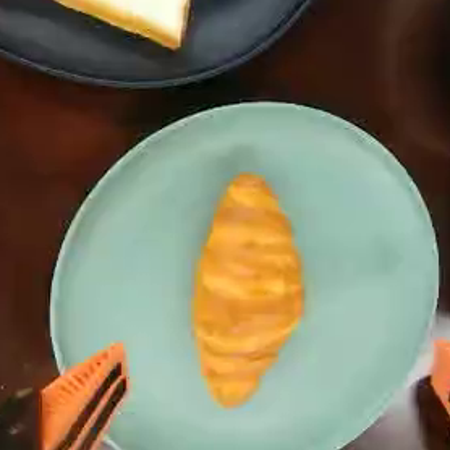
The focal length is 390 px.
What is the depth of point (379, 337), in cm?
30.4
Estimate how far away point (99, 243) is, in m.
0.218
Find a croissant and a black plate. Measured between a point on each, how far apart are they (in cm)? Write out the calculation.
Croissant: pixel (246, 288), depth ≈ 21.7 cm
Black plate: pixel (112, 63), depth ≈ 20.0 cm
Gap in the image plane ≈ 13.5 cm
Depth gap = 21.7 − 20.0 = 1.7 cm
Distance = √(gap in the image plane² + depth gap²) = √(13.5² + 1.7²) = 13.6 cm
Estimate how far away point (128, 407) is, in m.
0.250
